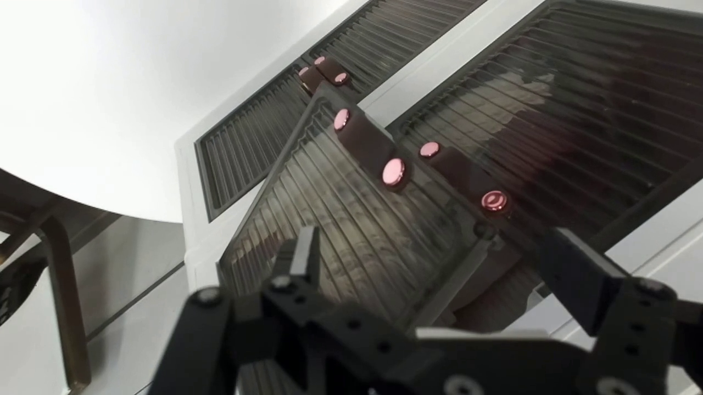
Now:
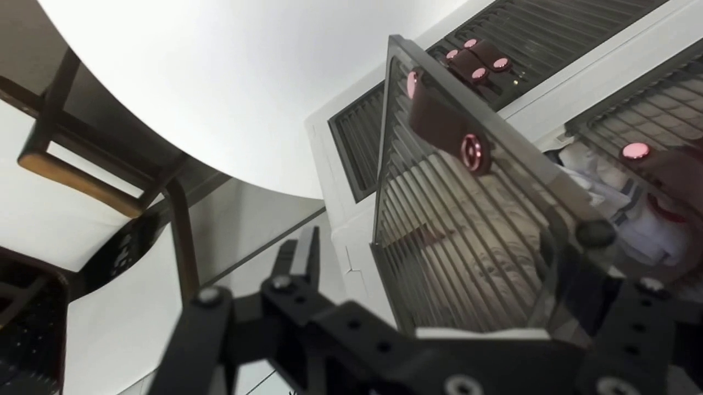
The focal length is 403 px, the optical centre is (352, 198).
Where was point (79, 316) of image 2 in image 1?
out of view
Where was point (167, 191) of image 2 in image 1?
[42, 232]
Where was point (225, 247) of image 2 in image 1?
[118, 287]
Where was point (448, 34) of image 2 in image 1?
[305, 52]
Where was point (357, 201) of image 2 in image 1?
[210, 220]
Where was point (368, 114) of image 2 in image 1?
[232, 134]
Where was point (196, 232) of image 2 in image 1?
[87, 274]
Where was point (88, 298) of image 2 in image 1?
out of view
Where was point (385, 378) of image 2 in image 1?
on the gripper
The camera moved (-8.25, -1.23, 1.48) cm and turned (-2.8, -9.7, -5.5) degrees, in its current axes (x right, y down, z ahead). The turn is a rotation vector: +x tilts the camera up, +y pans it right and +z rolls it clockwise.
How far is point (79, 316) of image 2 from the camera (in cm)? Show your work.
Same point in image 1: out of view, so can't triangulate
Estimated depth ~ 113.2 cm
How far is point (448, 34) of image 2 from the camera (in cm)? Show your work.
Same point in image 1: (305, 52)
Lens distortion: small
With the camera's turn undone = (305, 52) rotated by (2.8, 9.7, 5.5) degrees = (389, 29)
Parallax in x = 389 - 448 = -59 px
Pixels from centre = 389 - 352 = 37 px
Depth = (focal length * move right - pixels from centre * move ahead) / parallax = (403 * (-8.25) - 37 * 1.48) / (-59) = (-3324.75 - 54.76) / (-59) = -3379.51 / (-59) = 57.3 cm
